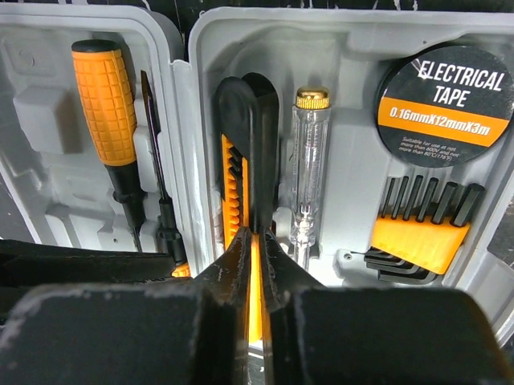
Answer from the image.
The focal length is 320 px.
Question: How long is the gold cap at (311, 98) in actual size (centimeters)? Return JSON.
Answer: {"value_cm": 1.2}

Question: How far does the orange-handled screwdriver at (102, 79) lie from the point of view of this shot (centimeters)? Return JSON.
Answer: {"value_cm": 13.4}

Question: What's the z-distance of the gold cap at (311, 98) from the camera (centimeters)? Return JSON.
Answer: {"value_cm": 11.8}

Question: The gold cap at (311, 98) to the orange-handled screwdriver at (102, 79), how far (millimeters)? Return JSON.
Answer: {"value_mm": 90}

